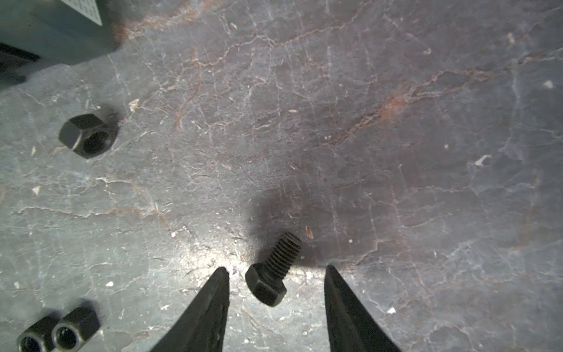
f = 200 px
Which direction, right or left, is a sideways-moving arm going if it passes over the black hex-head bolt at pixel (264, 275) before the black nut at pixel (86, 135)?
left
Which side edge of the image is the black hex-head bolt at pixel (264, 275) not nearer to than the black nut at pixel (86, 135), right or left?
left
If the photo were rotated 90 degrees clockwise, which would be further right: the black nut at pixel (86, 135) or the black hex-head bolt at pixel (264, 275)?
the black nut
